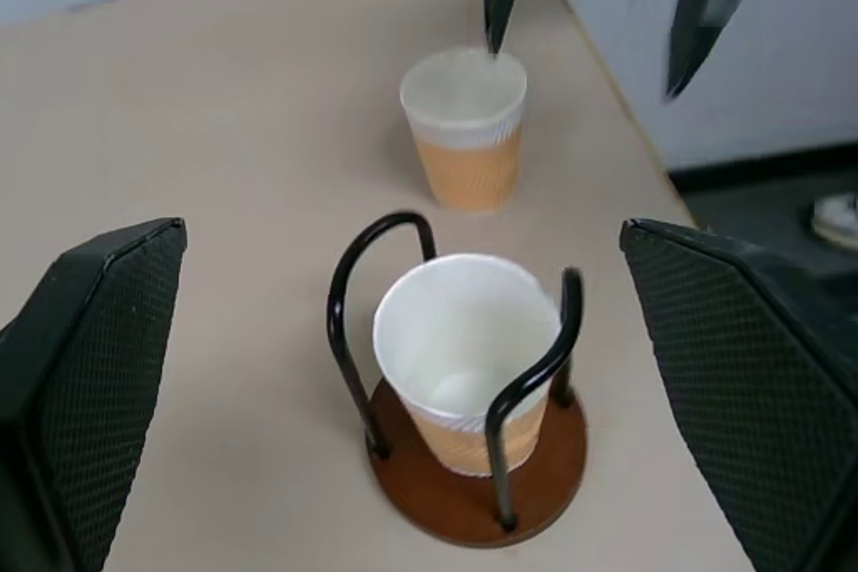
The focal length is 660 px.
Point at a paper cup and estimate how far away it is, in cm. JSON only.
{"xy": [464, 94], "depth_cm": 36.8}
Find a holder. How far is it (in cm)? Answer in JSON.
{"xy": [454, 505], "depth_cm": 29.2}
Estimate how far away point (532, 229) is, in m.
0.388
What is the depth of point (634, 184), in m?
0.392
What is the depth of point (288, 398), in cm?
35.0
